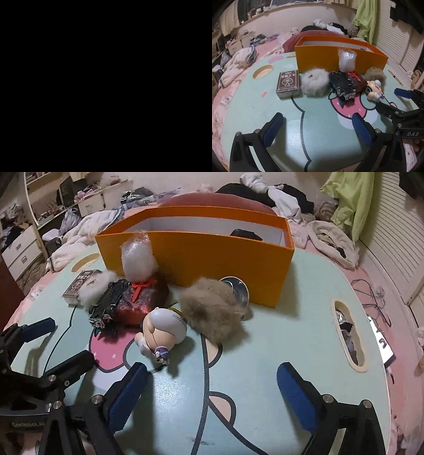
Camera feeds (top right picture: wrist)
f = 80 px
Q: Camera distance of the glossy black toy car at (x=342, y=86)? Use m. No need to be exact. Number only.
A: 0.13
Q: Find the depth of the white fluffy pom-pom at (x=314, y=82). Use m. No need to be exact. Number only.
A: 0.13
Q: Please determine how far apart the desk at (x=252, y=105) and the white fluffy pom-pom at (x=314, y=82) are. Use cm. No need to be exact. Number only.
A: 14
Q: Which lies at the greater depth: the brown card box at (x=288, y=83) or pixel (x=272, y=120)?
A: brown card box at (x=288, y=83)
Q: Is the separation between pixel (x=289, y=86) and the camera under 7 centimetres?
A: No.
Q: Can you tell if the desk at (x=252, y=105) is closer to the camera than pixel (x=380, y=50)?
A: Yes.
